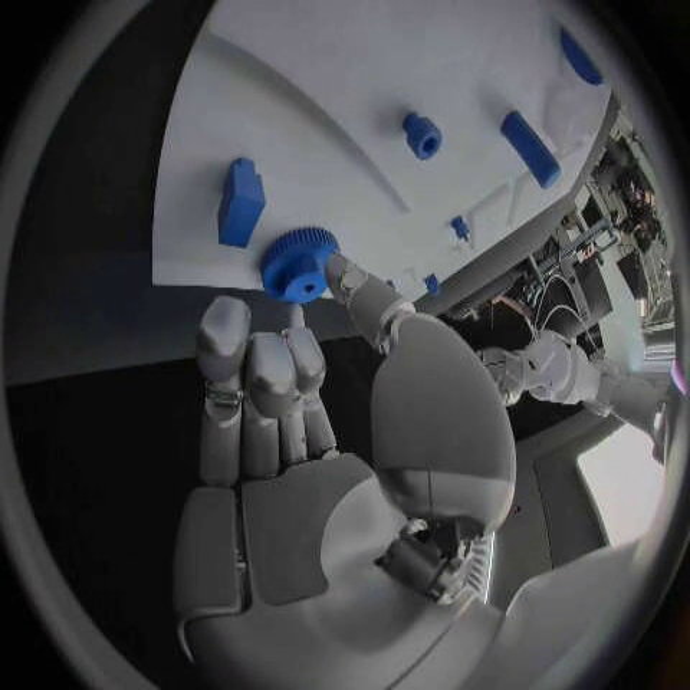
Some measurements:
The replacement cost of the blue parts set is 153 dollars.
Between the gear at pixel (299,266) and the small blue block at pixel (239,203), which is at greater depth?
the gear
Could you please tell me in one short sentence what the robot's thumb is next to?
The thumb is next to the blue round part with a toothed edge.
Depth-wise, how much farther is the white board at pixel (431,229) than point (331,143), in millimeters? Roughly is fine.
93 millimeters
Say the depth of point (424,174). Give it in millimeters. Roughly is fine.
101 millimeters
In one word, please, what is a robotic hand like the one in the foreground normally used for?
Grasping
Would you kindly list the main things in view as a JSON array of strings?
["grey robotic hand", "white surface", "blue toothed gear", "blue block-shaped part", "blue part with a hole in its end", "long blue bar", "small blue pieces"]
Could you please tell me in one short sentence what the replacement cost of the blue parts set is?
The replacement cost of the blue parts set is 153 dollars.
